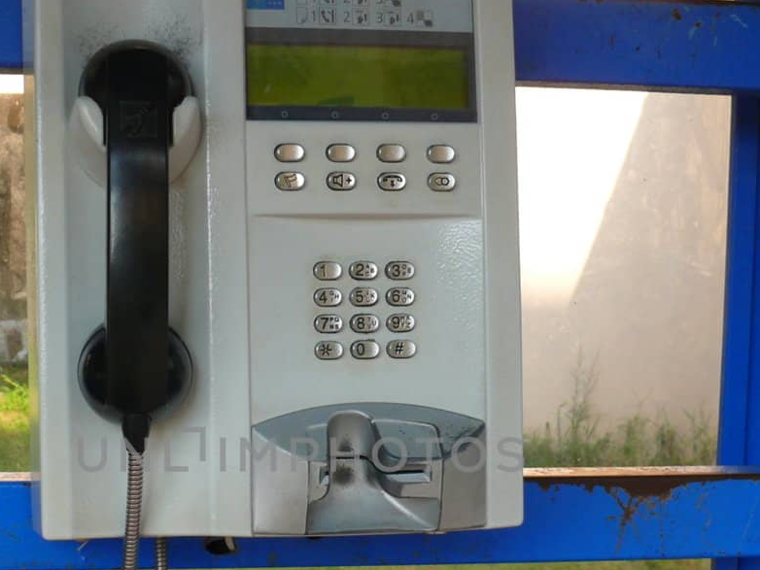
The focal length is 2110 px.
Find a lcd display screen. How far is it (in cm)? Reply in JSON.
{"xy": [360, 77], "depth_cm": 114.2}
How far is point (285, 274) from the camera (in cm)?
112.8
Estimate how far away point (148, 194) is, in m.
1.09
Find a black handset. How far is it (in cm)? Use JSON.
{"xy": [136, 240], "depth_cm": 109.1}
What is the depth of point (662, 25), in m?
1.26
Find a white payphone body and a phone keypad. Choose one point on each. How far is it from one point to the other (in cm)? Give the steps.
White payphone body: pixel (286, 226), depth ≈ 112.8 cm
Phone keypad: pixel (363, 317), depth ≈ 113.6 cm
Difference across the image ≈ 6.3 cm
Depth difference = 113.6 - 112.8 = 0.8 cm
Straight-line distance = √(difference across the image² + depth difference²) = √(6.3² + 0.8²) = 6.4 cm
